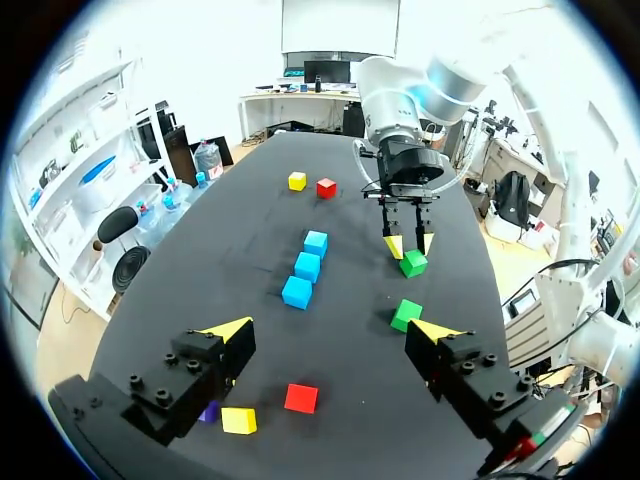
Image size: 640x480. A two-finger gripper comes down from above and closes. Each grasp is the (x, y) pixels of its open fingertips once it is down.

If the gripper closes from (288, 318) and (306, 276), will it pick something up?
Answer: No

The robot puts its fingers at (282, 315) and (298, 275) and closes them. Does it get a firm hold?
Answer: No

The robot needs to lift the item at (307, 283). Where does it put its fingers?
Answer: [[280, 291], [317, 301]]

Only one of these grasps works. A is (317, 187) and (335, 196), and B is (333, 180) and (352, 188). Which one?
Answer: A

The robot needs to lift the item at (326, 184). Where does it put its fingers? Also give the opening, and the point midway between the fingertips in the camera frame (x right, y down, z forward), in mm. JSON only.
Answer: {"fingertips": [[313, 187], [338, 197]], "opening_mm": 66, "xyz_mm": [-10, -113, 449]}

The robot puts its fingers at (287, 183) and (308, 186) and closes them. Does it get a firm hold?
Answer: Yes

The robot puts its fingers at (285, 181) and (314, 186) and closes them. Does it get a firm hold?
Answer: Yes

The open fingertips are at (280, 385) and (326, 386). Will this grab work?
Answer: Yes

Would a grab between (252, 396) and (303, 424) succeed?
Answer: No

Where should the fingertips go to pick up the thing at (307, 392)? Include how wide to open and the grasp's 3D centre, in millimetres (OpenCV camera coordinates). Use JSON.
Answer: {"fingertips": [[280, 395], [325, 401]], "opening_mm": 52, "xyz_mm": [-30, 174, 189]}

